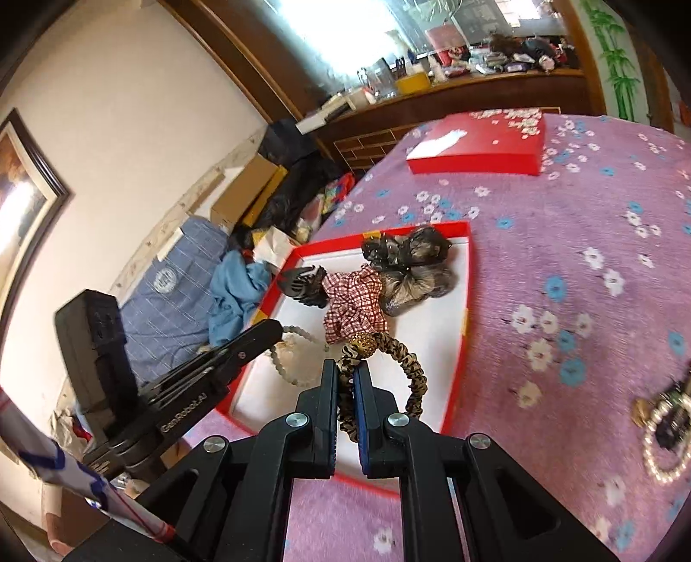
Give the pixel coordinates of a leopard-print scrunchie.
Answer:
[407, 366]

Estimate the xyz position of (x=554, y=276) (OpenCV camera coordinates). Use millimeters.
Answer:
(200, -21, 188)

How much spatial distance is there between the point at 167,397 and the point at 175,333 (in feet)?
3.993

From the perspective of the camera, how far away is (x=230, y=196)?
3.169 feet

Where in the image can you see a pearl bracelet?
(665, 437)

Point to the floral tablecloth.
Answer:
(582,259)

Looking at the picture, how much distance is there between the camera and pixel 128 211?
41.75 inches

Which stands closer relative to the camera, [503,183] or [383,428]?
[383,428]

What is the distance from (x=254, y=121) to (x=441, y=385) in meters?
1.801

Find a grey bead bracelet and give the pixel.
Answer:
[288,359]

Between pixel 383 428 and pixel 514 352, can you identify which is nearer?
pixel 383 428

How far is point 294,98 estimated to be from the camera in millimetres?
1014

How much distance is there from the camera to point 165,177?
1.150 metres

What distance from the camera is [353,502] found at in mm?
168

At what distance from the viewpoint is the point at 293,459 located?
6.6 centimetres

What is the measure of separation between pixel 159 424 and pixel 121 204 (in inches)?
61.77

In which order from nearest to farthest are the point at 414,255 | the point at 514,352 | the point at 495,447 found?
1. the point at 495,447
2. the point at 514,352
3. the point at 414,255

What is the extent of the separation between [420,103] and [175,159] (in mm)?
1325

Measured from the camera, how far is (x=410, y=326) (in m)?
0.242

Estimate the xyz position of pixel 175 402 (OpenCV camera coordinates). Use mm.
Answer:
(-83, 52, 107)

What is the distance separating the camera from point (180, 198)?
123.9 cm
